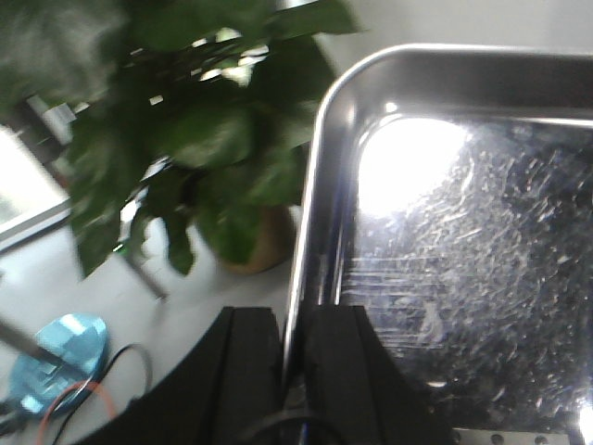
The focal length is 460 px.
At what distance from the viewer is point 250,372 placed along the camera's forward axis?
86 millimetres

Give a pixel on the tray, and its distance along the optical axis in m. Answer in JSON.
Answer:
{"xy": [462, 242], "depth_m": 0.149}

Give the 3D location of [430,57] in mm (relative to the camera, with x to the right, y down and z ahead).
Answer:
(51, -51, 163)

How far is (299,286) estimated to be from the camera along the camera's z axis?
4.69 inches

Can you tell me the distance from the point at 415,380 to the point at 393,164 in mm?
69

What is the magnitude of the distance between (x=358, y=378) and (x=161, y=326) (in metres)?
1.313

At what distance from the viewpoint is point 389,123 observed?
0.549 ft

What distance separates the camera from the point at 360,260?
143 millimetres

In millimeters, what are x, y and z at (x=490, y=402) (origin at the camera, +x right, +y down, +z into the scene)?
(63, 62, 142)

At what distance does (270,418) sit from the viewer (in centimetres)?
7.8

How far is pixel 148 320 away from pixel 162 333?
8.6 cm

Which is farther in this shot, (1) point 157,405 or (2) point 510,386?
(2) point 510,386

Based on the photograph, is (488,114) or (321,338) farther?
(488,114)

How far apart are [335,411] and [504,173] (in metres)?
0.108

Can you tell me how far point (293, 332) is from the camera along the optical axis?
0.109 meters

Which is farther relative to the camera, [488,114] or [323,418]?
[488,114]

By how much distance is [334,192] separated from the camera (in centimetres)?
15.8

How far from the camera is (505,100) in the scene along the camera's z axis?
170 mm
